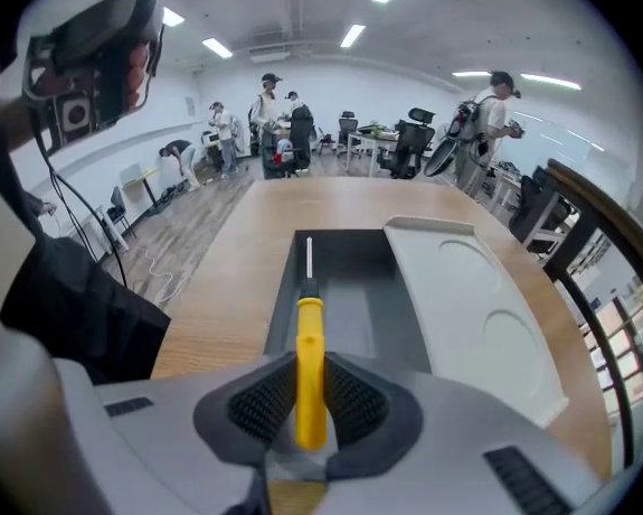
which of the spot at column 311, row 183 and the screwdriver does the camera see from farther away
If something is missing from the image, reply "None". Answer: spot at column 311, row 183
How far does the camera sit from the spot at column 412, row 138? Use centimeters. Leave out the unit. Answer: 171.1
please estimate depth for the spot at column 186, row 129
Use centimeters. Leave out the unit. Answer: 289.7
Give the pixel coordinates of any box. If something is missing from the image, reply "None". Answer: column 281, row 296
